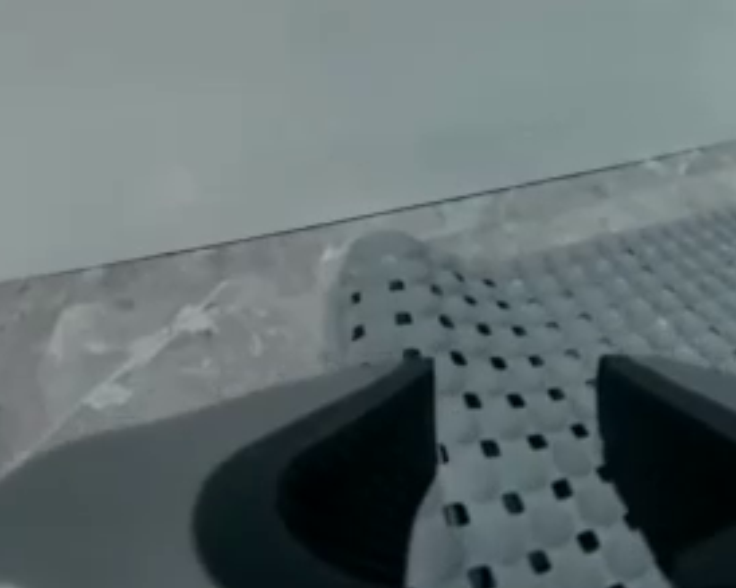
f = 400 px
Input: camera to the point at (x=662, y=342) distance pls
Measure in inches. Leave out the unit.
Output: 8.9
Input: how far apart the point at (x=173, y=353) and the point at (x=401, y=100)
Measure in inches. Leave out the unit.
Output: 9.9
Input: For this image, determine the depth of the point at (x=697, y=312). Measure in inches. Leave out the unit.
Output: 9.2
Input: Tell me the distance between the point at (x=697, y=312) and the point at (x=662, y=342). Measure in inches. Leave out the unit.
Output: 1.8
